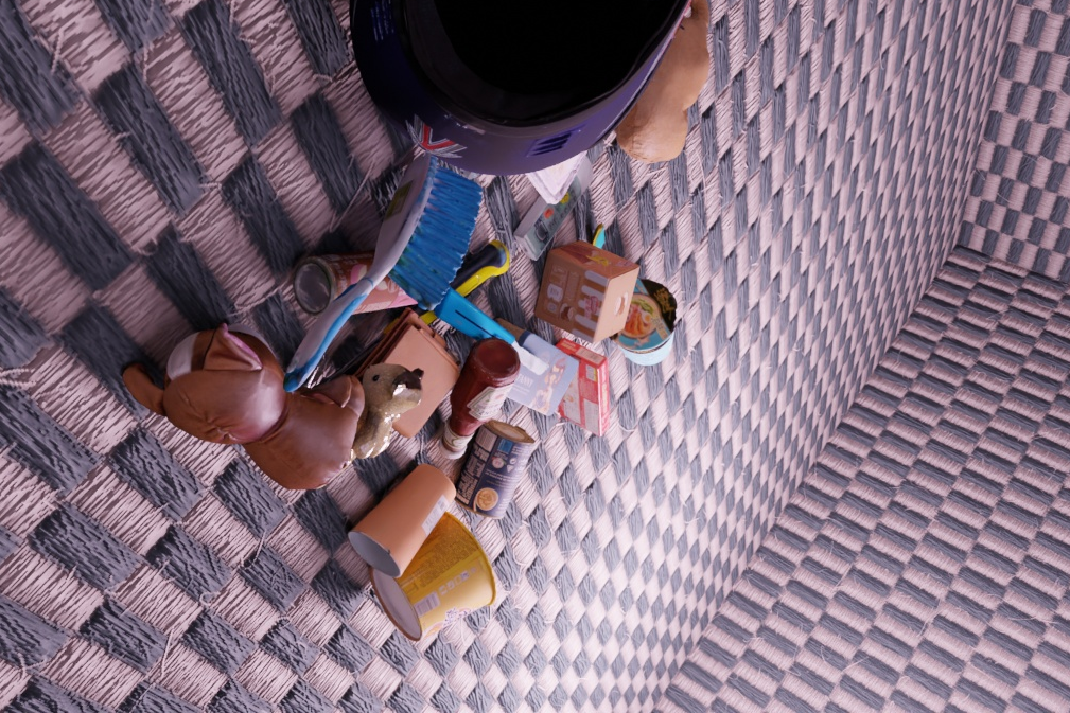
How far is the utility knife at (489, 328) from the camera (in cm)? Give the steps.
Edge pixels: (441, 301), (545, 370)
Real size across the view ≈ 14.0 cm
Apparent size = sqrt((545 - 441)^2 + (370 - 301)^2) = 125 px
Focal length ≈ 970 px
Distance = focal length * real size / apparent size = 970 * 14.0 / 125 = 108.6 cm
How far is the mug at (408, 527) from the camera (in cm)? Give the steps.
Edge pixels: (448, 478), (367, 563)
Real size across the view ≈ 13.9 cm
Apparent size = sqrt((448 - 367)^2 + (563 - 478)^2) = 117 px
Distance = focal length * real size / apparent size = 970 * 13.9 / 117 = 115.2 cm
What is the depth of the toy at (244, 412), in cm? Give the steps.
Edge pixels: (127, 366), (351, 460)
Real size across the view ≈ 20.5 cm
Apparent size = sqrt((351 - 127)^2 + (460 - 366)^2) = 243 px
Distance = focal length * real size / apparent size = 970 * 20.5 / 243 = 81.8 cm
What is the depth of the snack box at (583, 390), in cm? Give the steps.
Edge pixels: (563, 337), (600, 436)
Real size across the view ≈ 14.9 cm
Apparent size = sqrt((600 - 563)^2 + (436 - 337)^2) = 106 px
Distance = focal length * real size / apparent size = 970 * 14.9 / 106 = 136.3 cm
